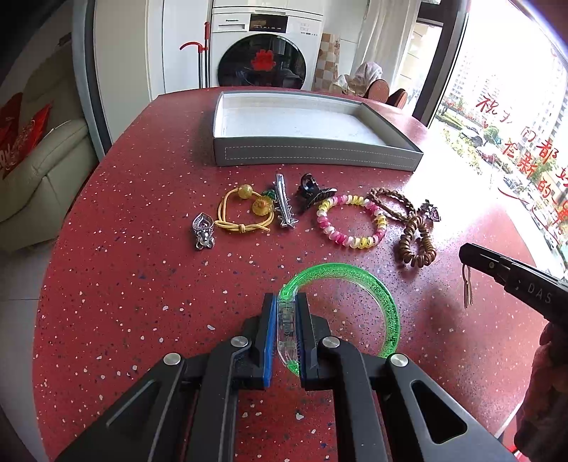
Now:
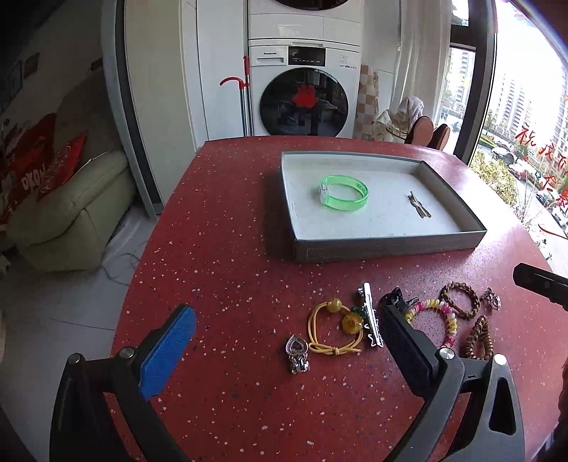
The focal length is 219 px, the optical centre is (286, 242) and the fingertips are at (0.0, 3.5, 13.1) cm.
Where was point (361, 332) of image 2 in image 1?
[272, 214]
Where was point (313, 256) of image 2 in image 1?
[232, 156]
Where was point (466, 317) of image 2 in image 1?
[399, 220]
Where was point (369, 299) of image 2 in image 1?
[282, 187]
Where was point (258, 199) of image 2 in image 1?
[195, 128]
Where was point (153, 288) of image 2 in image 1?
[93, 200]
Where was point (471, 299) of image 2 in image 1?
[406, 208]
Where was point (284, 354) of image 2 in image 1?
[191, 232]
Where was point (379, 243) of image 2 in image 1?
[296, 144]
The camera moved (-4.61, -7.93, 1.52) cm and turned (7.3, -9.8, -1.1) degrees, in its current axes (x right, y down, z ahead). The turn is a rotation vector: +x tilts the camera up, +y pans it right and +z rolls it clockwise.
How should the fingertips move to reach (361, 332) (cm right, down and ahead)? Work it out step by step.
Same point in image 1: (272, 214)
Lens distortion: too large to triangulate
Depth ~ 17.5 cm
Right of the camera ~ 6.7 cm
Down from the camera ~ 8.0 cm
From the fingertips = (right, down, depth) - fingertips = (6.7, 8.0, 17.5) - (0.0, 3.5, 13.1) = (6.7, 4.5, 4.4) cm
Would closing now pinch that exact spot? no
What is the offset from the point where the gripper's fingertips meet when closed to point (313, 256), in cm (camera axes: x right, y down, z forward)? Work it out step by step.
Same point in image 1: (232, 156)
Lens distortion: too large to triangulate
Depth ~ 22.2 cm
Right of the camera = (x - centre x) * depth / focal length = (313 - 286) * 22.2 / 219 = 2.7 cm
Down from the camera = (y - centre y) * depth / focal length = (256 - 242) * 22.2 / 219 = 1.4 cm
From the fingertips = (right, down, depth) - fingertips = (2.7, 1.4, 22.2) - (0.0, 3.5, 13.1) = (2.7, -2.1, 9.1) cm
Would closing now pinch that exact spot? no
